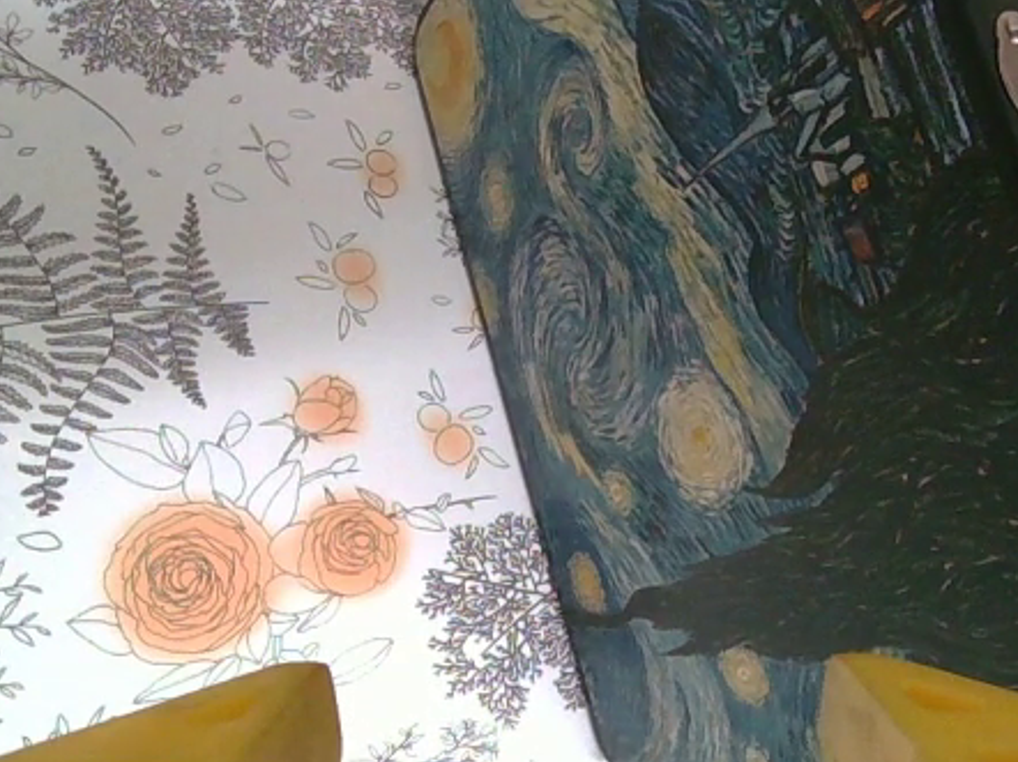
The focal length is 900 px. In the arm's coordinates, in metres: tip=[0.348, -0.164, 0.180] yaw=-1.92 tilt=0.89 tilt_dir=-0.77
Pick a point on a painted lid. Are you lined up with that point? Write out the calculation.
Painted lid: pixel (742, 346)
Going straight down, the gripper lands at: (299, 690)
Offset right in the picture ~ 0.063 m
Offset up in the picture ~ 0.067 m
Picture right, in the arm's axes = (cos(yaw), sin(yaw)) = (cos(-1.92), sin(-1.92)) = (-0.342, -0.940)
Picture up, in the arm's axes = (-sin(yaw), cos(yaw)) = (0.940, -0.342)
Move = offset right * picture right + offset up * picture up = 0.063 * (-0.342, -0.940) + 0.067 * (0.940, -0.342) = (0.041, -0.082) m
Target = tip + move = (0.348, -0.164) + (0.041, -0.082) = (0.389, -0.246) m
Distance to move = sqrt(0.041**2 + (-0.082)**2) = 0.092 m
Lined up (within 0.02 m)? 0.092 >= 0.02, so no
